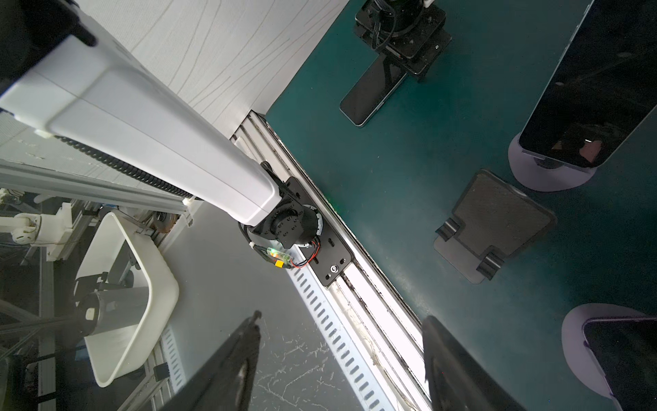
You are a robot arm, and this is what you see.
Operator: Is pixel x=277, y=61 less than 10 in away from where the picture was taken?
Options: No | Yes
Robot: No
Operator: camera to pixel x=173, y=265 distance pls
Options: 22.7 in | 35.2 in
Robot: 22.7 in
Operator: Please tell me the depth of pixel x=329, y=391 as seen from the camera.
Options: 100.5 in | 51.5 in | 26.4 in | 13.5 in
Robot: 13.5 in
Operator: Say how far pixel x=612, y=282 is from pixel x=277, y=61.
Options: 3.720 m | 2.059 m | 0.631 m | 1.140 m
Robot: 0.631 m
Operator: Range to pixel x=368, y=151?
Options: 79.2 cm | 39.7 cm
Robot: 39.7 cm
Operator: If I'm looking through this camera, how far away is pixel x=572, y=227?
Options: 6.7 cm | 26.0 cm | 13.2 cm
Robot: 26.0 cm
